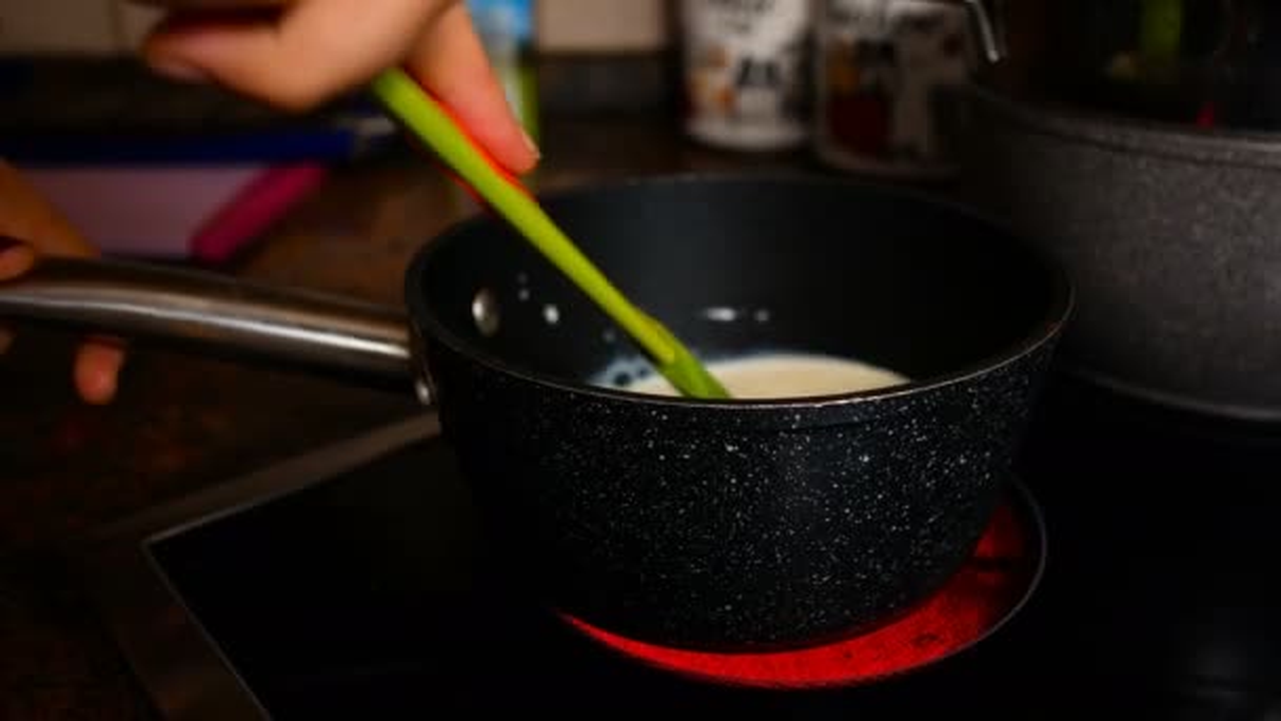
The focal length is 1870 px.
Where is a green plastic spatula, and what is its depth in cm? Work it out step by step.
Location: (538, 230)
Opposite edges: (382, 74), (727, 395)
Apparent size = sqrt((727 - 382)**2 + (395 - 74)**2) = 471 px
Physical size ~ 10.6 cm
Depth = focal length * physical size / apparent size = 1870 * 10.6 / 471 = 42.1 cm
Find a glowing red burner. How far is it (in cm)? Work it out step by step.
Location: (879, 646)
Opposite edges: (614, 650), (1035, 578)
Apparent size = sqrt((1035 - 614)**2 + (650 - 578)**2) = 427 px
Physical size ~ 10.5 cm
Depth = focal length * physical size / apparent size = 1870 * 10.5 / 427 = 46.0 cm
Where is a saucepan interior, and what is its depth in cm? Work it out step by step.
Location: (749, 285)
Opposite edges: (407, 285), (1065, 279)
Apparent size = sqrt((1065 - 407)**2 + (285 - 279)**2) = 658 px
Physical size ~ 18.8 cm
Depth = focal length * physical size / apparent size = 1870 * 18.8 / 658 = 53.4 cm
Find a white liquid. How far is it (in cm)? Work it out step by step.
Location: (784, 376)
Opposite edges: (622, 386), (904, 376)
Apparent size = sqrt((904 - 622)**2 + (386 - 376)**2) = 282 px
Physical size ~ 8.2 cm
Depth = focal length * physical size / apparent size = 1870 * 8.2 / 282 = 54.4 cm
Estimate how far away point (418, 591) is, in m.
0.480
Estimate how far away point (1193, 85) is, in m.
0.504
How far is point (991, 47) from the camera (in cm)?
54.1
